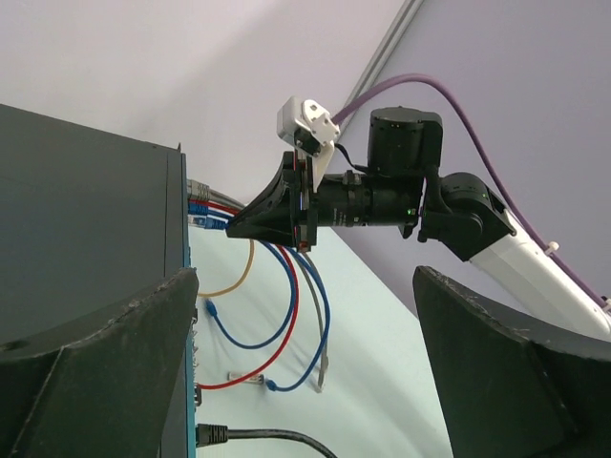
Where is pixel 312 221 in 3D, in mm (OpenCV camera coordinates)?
(8, -2, 376)

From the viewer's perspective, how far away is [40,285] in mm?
246

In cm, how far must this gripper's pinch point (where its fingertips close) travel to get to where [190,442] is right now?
15.0

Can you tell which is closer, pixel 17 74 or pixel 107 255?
pixel 107 255

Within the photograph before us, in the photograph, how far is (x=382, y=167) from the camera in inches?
14.67

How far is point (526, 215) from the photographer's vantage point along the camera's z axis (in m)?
0.77

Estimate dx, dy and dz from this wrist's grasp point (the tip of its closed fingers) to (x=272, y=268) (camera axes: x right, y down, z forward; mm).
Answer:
(-67, 79, 661)

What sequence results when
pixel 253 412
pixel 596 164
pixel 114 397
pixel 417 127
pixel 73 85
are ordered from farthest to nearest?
1. pixel 596 164
2. pixel 253 412
3. pixel 73 85
4. pixel 417 127
5. pixel 114 397

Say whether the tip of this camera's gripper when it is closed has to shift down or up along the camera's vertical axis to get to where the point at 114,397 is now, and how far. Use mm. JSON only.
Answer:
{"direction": "down", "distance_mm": 23}

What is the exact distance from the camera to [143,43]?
469 mm

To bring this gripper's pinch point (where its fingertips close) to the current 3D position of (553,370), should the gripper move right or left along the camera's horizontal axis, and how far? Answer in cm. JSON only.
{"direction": "right", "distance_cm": 4.6}

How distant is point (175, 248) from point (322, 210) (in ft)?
0.47

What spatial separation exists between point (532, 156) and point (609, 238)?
0.683 feet

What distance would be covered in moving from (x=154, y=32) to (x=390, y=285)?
79.4 cm

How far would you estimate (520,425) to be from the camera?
0.07 meters

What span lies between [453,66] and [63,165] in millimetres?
757

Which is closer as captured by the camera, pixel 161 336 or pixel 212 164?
pixel 161 336

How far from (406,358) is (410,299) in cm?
20.3

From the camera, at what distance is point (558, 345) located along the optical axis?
6.9cm

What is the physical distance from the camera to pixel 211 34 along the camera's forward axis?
52.8 cm

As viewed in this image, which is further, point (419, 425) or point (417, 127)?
point (419, 425)

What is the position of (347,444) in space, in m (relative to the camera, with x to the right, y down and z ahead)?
(0.071, 0.362, 0.602)

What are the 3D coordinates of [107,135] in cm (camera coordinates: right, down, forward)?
(-20.8, -9.3, 39.5)

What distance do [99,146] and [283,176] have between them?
0.19m

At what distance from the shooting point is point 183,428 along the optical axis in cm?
22.4

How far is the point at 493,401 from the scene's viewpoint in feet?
0.28

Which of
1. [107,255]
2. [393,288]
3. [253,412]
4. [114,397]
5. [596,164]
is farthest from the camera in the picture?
[393,288]
